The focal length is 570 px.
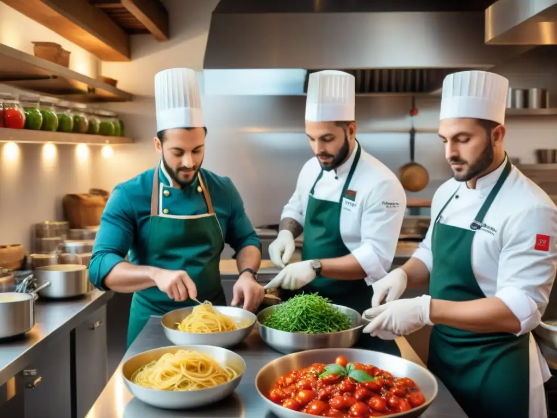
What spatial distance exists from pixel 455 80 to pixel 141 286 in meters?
1.41

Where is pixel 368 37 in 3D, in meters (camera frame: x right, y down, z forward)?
(0.60, -1.15, 3.83)

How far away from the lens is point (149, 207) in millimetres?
2422

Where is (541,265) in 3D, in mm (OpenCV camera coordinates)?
(834, 179, 1816)

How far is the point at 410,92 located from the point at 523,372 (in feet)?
10.8

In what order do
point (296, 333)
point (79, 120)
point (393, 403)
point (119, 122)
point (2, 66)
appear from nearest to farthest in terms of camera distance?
point (393, 403) < point (296, 333) < point (2, 66) < point (79, 120) < point (119, 122)

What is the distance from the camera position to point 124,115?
5105 millimetres

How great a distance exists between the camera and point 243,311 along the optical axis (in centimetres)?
206

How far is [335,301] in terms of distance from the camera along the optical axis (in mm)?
2799

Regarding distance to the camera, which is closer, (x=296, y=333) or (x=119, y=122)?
(x=296, y=333)

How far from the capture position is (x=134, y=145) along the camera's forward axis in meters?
5.15

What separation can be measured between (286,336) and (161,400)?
1.63 ft

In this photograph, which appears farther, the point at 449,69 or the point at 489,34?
the point at 449,69

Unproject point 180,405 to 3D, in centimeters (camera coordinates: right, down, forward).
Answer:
(-24, 48, 141)

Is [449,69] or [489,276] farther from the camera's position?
[449,69]

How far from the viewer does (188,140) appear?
2.34m

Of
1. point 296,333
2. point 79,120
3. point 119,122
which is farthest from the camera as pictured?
point 119,122

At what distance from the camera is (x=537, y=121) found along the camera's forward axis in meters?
5.13

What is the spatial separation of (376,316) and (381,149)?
3.39m

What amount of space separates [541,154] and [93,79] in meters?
3.78

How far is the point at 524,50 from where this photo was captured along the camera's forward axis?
3822 millimetres

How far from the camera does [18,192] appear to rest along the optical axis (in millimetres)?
3441

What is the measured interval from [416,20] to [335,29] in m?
0.54
